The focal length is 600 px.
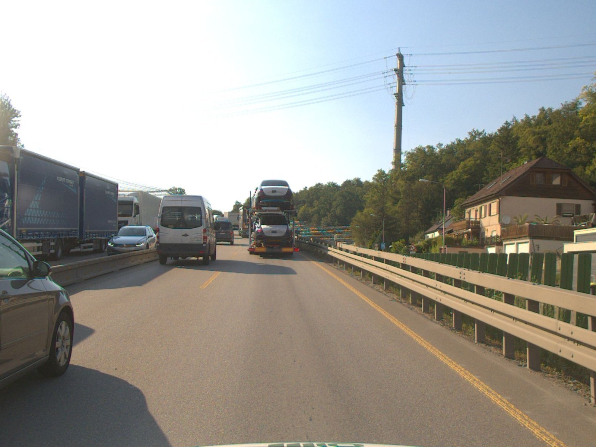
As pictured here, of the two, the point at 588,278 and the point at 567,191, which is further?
the point at 567,191

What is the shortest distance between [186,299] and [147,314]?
2.15 m

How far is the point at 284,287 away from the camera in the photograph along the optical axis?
595 inches

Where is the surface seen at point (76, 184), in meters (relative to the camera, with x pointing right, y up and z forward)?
(-10.26, 1.71, 27.68)

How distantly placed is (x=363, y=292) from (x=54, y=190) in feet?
51.8

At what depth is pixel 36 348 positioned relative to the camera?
210 inches

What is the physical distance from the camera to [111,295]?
13.1 meters

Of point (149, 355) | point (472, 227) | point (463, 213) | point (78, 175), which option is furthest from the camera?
point (463, 213)

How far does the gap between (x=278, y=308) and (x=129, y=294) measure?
3.87 m

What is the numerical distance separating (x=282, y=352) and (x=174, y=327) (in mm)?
2371

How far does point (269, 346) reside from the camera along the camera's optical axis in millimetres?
7612

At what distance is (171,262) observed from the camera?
24.9 m

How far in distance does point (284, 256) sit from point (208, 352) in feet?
72.6

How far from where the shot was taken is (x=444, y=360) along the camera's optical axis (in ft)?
22.8

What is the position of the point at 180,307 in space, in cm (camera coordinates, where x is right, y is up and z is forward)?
(-220, -151, 1124)

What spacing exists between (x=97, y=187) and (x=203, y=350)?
2610cm

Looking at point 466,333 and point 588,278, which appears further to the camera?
point 588,278

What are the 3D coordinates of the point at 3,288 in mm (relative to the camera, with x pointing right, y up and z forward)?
(-2325, -491, 4695)

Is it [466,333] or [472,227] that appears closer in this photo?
[466,333]

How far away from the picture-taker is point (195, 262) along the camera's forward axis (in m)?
25.3

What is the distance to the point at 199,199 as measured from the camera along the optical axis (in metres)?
22.5

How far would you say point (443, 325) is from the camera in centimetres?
949

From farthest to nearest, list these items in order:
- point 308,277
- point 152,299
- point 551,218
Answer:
1. point 551,218
2. point 308,277
3. point 152,299
